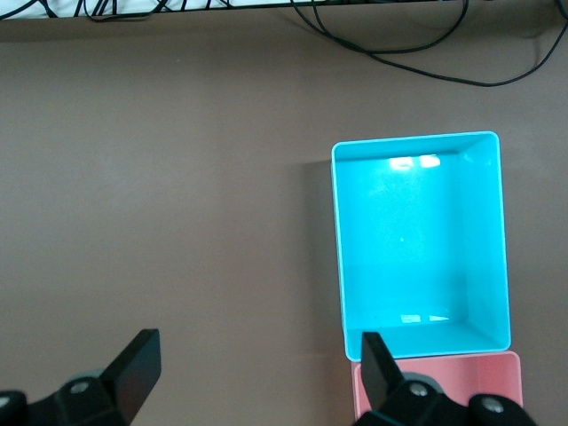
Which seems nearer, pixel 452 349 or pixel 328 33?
pixel 452 349

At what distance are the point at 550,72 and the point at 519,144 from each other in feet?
0.434

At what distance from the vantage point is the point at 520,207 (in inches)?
22.97

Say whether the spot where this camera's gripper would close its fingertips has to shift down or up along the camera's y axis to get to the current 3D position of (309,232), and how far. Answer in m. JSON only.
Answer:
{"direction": "up", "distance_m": 0.029}

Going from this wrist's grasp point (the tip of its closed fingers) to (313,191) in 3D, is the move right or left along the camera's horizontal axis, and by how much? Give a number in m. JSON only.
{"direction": "right", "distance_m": 0.058}

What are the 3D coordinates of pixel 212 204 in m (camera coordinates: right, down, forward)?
(-0.128, -0.017, 0.597)

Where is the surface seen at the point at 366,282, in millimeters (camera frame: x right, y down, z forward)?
(138, 118, 593)

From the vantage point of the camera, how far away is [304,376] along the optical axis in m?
0.595

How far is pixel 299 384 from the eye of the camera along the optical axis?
59.5cm

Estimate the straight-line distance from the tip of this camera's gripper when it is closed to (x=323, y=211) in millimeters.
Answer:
440

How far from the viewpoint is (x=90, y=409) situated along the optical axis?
3.78 inches

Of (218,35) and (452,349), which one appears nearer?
(452,349)

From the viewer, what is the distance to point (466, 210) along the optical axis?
57.7 centimetres

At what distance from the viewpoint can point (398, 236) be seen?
590mm

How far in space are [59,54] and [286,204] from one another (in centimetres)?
48.1

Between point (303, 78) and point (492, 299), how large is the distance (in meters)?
0.468

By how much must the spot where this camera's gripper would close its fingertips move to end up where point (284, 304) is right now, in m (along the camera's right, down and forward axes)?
(0.008, 0.097, 0.431)

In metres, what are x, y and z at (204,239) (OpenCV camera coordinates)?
(-0.142, 0.043, 0.597)

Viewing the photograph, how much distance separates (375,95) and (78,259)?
0.594 meters

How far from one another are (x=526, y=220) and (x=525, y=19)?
0.342 metres

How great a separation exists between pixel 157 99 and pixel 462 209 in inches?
22.12

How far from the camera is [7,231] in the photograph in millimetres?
606

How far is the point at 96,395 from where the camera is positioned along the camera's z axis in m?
0.103

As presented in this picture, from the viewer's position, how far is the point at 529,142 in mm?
582

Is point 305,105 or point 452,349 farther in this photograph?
point 305,105
